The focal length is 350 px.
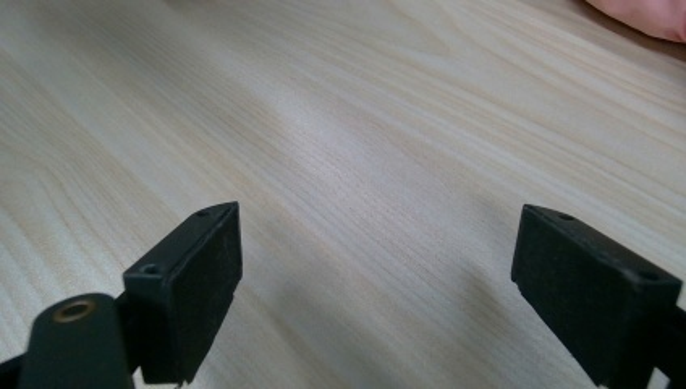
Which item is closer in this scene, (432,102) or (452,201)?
(452,201)

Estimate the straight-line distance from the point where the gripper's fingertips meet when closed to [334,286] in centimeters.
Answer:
2.7

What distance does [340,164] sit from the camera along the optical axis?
0.450ft

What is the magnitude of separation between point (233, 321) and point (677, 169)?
16.8 cm

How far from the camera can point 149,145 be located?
144 millimetres

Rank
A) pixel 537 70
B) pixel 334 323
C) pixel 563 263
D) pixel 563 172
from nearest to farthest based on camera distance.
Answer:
pixel 563 263 → pixel 334 323 → pixel 563 172 → pixel 537 70

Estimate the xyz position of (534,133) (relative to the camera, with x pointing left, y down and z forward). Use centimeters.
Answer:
(-7.7, -2.4, 14.1)

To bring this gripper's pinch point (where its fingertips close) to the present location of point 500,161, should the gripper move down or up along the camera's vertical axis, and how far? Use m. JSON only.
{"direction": "up", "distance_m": 0.019}

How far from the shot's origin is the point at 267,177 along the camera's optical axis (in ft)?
0.444

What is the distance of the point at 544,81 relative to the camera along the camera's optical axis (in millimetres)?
153

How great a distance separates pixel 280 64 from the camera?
0.162 metres

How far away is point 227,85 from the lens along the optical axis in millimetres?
157

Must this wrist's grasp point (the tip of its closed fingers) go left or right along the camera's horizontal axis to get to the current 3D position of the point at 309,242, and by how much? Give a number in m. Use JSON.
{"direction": "left", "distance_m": 0.020}

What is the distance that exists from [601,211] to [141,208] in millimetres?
167

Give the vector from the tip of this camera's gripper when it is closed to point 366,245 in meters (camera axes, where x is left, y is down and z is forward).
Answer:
(0.001, 0.011, 0.010)

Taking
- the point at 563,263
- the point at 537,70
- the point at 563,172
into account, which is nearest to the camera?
the point at 563,263

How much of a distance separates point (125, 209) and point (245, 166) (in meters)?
0.047

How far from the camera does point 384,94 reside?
0.153 m

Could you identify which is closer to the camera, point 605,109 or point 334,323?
point 334,323

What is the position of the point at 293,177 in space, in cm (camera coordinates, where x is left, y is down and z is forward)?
(1.9, -0.6, 13.5)

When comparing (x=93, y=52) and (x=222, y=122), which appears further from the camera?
(x=93, y=52)

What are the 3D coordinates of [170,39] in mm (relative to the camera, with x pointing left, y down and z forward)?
(85, -76, 172)

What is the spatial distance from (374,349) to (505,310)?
0.142 ft

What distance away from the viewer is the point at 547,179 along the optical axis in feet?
0.431

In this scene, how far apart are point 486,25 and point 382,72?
0.060 meters

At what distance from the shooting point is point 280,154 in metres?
0.140

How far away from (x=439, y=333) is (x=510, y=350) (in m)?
0.021
